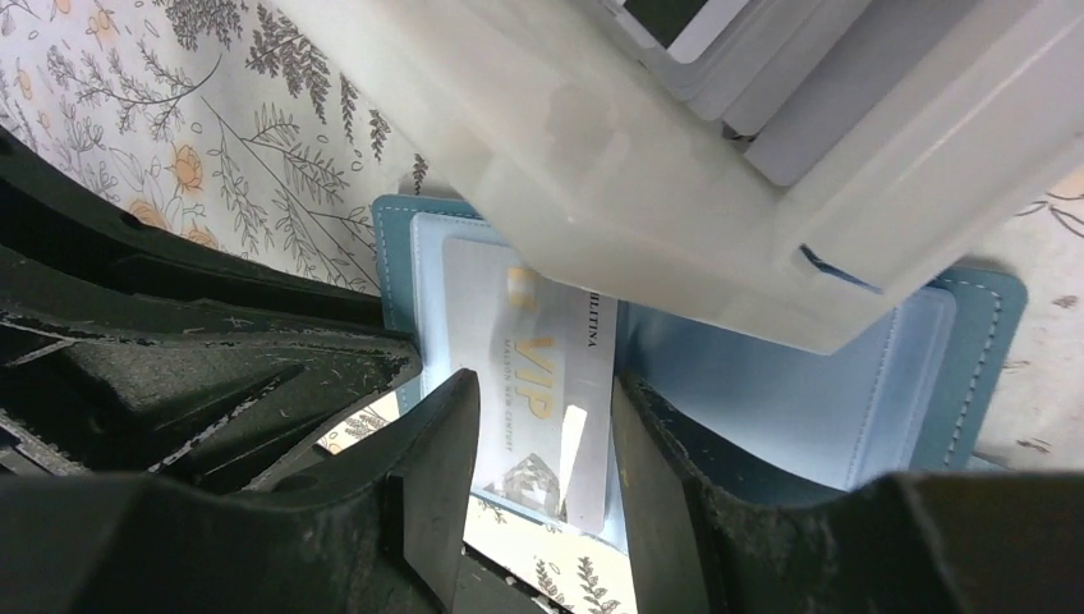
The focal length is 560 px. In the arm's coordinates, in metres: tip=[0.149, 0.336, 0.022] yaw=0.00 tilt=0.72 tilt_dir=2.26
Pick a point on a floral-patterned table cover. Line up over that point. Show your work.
Floral-patterned table cover: at (174, 96)
Going straight down, the gripper lands at: (552, 374)
Error right in the picture ~ -0.175 m
Error up in the picture ~ 0.078 m
Picture right, in the arm's axes = (cos(yaw), sin(yaw)) = (cos(0.00), sin(0.00)) = (1.000, 0.000)
Picture up, in the arm's axes = (-sin(yaw), cos(yaw)) = (0.000, 1.000)
Move = error right * picture right + error up * picture up = -0.175 * (1.000, 0.000) + 0.078 * (0.000, 1.000) = (-0.175, 0.078) m
New position = tip + move = (0.149, 0.336) + (-0.175, 0.078) = (-0.026, 0.414) m
Length of the move = sqrt((-0.175)**2 + 0.078**2) = 0.192 m
Lined up before moving (within 0.02 m)? 0.192 >= 0.02, so no
